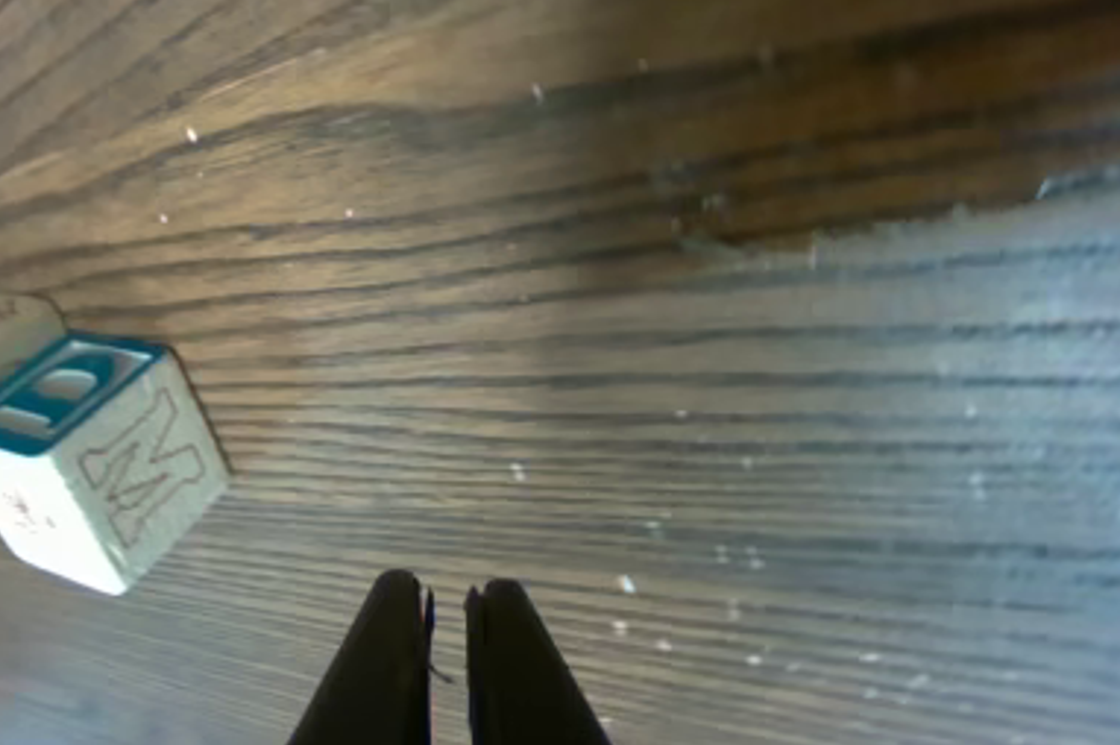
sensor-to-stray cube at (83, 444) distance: 148 mm.
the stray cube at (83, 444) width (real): 40 mm.
